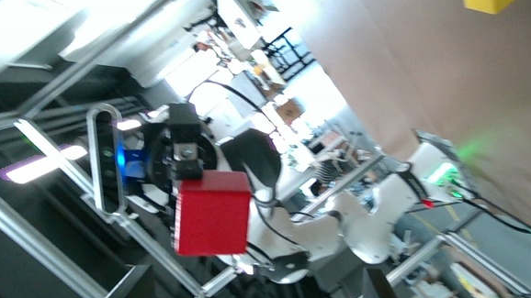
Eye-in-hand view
To line the hand up with the red block at (211, 203), how far left or right, and how far up or down (metres)? left 0.037 and up 0.015
What distance is the red block at (211, 203) from the camera at (metres)? Leave out the unit. 0.232
